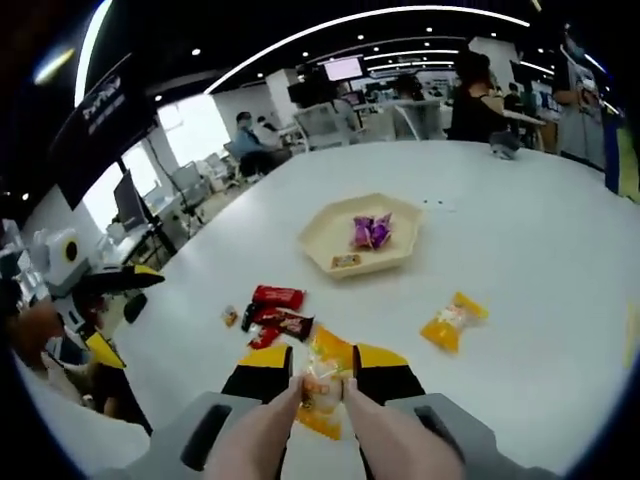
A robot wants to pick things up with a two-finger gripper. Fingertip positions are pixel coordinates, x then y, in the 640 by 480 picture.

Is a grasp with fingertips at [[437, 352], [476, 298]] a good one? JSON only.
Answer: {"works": true}

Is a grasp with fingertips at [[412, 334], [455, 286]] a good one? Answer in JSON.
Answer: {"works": false, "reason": "slips"}

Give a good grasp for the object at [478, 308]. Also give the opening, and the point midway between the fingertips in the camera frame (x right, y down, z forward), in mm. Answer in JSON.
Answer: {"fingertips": [[434, 348], [474, 297]], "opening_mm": 86, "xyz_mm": [150, 83, 194]}

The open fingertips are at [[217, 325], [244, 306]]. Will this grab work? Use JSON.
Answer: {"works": true}

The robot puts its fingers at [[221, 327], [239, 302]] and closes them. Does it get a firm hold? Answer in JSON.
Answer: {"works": false, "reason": "slips"}

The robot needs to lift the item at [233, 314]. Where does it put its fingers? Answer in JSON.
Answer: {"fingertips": [[219, 323], [241, 307]]}

